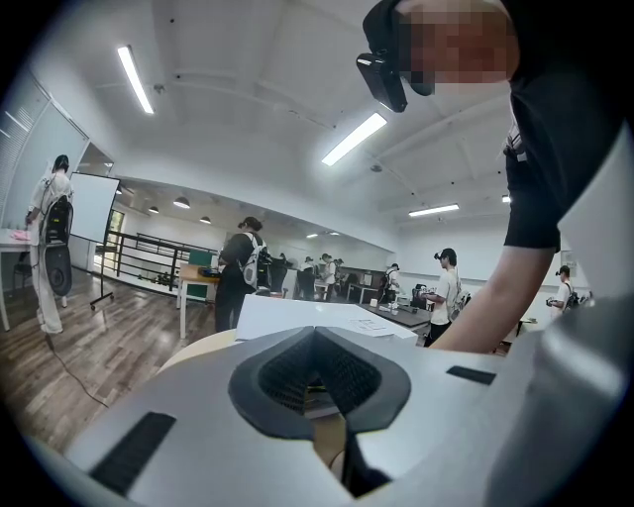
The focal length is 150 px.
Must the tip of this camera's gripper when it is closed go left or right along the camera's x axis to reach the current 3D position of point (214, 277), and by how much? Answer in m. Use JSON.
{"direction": "left", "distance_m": 1.308}

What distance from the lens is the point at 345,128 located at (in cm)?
227.2

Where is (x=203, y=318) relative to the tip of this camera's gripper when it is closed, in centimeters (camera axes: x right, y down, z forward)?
(-176.7, 97.8, 183.5)

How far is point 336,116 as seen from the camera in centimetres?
207.0

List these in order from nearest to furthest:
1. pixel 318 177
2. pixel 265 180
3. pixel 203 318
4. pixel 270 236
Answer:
pixel 203 318, pixel 265 180, pixel 318 177, pixel 270 236

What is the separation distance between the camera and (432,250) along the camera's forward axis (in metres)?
4.04

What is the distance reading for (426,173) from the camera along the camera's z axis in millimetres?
2648

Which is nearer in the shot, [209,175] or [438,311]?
[438,311]

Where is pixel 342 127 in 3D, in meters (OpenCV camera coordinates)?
(0.509, -2.341, 2.268)

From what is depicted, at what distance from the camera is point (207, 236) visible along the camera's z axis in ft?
19.54

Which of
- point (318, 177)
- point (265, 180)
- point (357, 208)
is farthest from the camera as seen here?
point (357, 208)

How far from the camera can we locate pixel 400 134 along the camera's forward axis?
2.03 metres

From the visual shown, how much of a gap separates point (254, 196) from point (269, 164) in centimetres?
87.2

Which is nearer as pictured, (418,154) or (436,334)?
(436,334)

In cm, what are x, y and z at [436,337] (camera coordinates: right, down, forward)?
(154.4, 106.7, 144.6)

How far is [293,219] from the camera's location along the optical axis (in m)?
3.56

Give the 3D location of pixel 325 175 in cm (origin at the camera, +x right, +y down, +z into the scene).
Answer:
(28.7, -209.7, 376.4)

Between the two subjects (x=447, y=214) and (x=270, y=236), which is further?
(x=270, y=236)

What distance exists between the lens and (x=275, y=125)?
7.937 feet

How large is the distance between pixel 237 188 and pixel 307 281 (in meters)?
2.45

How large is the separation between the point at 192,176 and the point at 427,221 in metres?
6.50

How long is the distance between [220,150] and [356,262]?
19.050 feet

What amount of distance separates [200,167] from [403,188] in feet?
15.64

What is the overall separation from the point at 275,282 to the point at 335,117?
3.31 meters

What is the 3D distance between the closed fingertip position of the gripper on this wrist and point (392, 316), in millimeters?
1746

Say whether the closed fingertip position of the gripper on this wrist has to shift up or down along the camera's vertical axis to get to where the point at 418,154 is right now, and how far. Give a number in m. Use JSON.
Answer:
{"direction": "up", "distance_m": 1.999}

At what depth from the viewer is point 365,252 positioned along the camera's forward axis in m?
5.89
